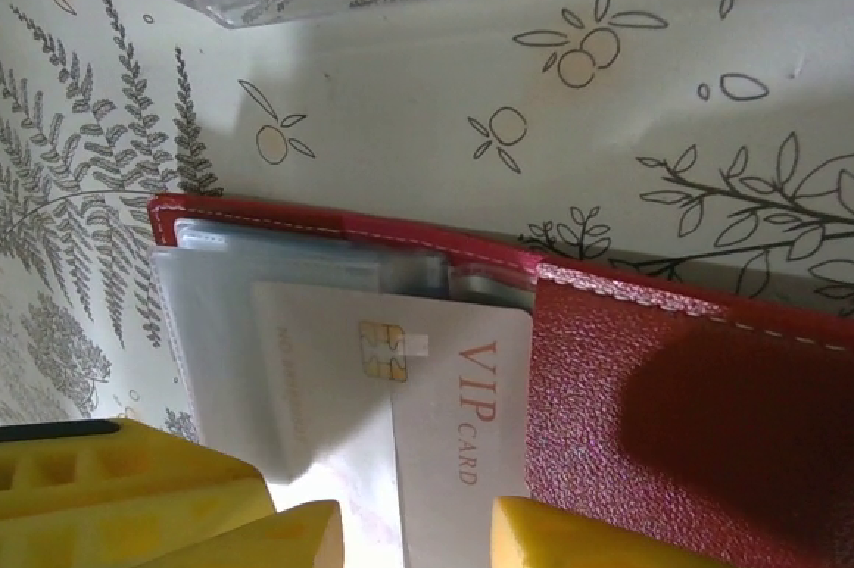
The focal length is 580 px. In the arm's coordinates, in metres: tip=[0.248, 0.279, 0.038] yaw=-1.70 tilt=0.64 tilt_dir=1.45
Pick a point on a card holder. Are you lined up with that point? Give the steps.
Card holder: at (703, 421)
Where the gripper would land if lowered vertically: (474, 465)
Offset right in the picture ≈ 0.034 m
Offset up in the picture ≈ 0.023 m
Picture right, in the arm's axes = (cos(yaw), sin(yaw)) = (cos(-1.70), sin(-1.70)) = (-0.129, -0.992)
Picture up, in the arm's axes = (-sin(yaw), cos(yaw)) = (0.992, -0.129)
Move = offset right * picture right + offset up * picture up = 0.034 * (-0.129, -0.992) + 0.023 * (0.992, -0.129) = (0.018, -0.037) m
New position = tip + move = (0.248, 0.279) + (0.018, -0.037) = (0.266, 0.242) m
Length of the move = sqrt(0.018^2 + (-0.037)^2) = 0.041 m
Lined up (within 0.02 m)? 0.041 >= 0.02, so no
